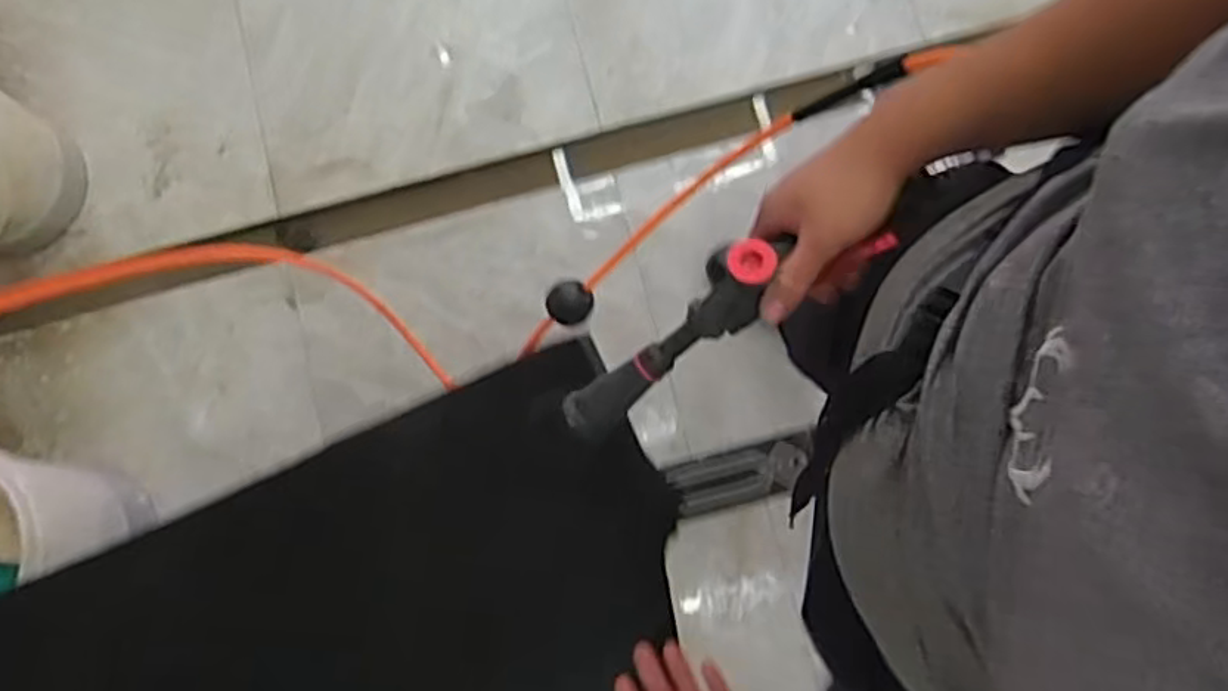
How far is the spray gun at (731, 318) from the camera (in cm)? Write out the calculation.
Edges: (575, 435), (885, 232)
Real span ~ 26.6 cm
Span in pixels = sqrt((885 - 575)**2 + (435 - 232)**2) = 371 px
Focal length ~ 860 px
Distance = focal length * real span / span in pixels = 860 * 26.6 / 371 = 61.7 cm
